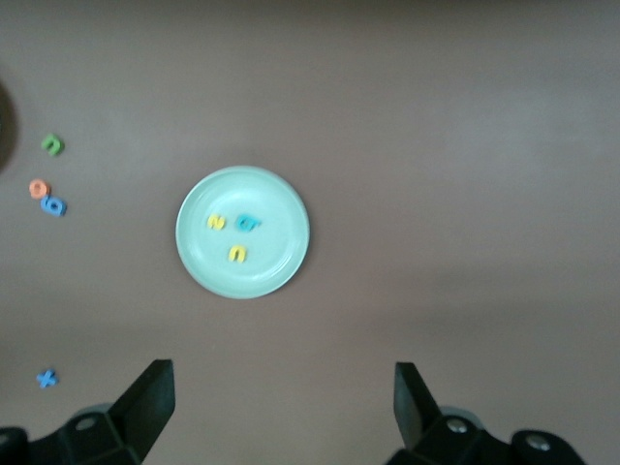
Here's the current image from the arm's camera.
<question>Could you tell me the width of the green plate in cm? Answer in a sentence.</question>
<answer>The real-world width of the green plate is close to 20.1 cm.</answer>
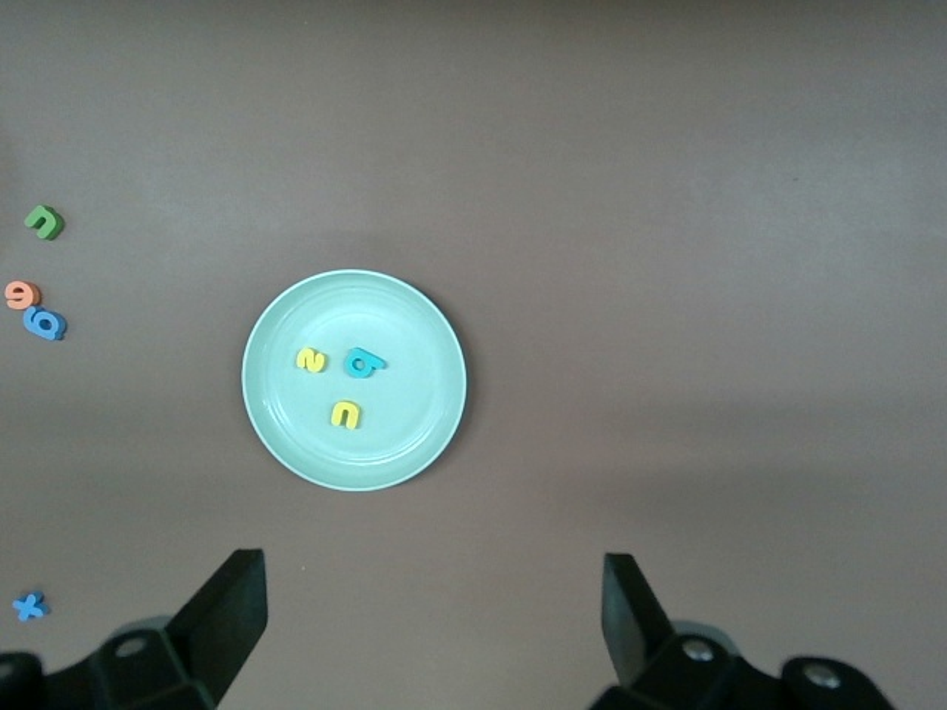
<question>Could you tell me the width of the round medium-blue plate in cm? Answer in a sentence.</question>
<answer>The real-world width of the round medium-blue plate is close to 19.9 cm.</answer>
